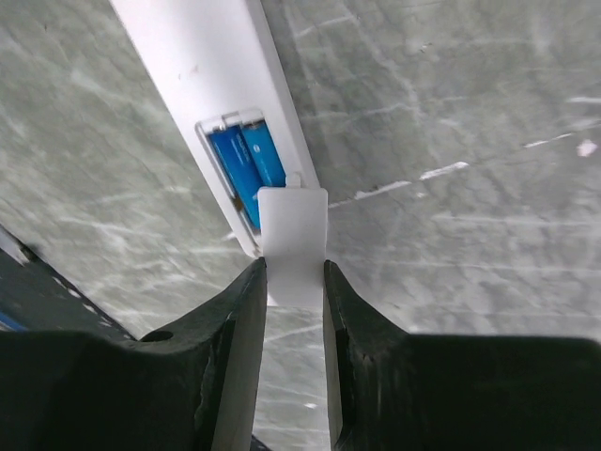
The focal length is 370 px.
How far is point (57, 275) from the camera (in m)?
0.20
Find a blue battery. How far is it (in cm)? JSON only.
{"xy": [257, 135], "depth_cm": 12.0}
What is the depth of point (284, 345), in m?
0.23
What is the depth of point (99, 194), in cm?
16.5
